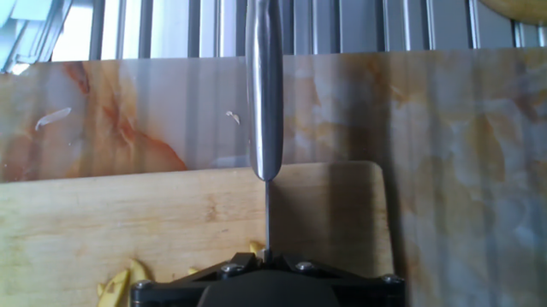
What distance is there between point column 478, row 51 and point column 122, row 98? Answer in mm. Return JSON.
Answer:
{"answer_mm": 302}
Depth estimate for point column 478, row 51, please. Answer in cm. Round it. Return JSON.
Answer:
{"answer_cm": 33}
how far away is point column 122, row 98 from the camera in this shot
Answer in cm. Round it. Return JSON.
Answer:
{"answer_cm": 31}
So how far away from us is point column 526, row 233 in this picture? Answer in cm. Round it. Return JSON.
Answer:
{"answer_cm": 31}
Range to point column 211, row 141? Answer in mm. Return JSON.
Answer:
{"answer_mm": 312}
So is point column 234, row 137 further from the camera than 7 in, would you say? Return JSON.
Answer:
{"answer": true}
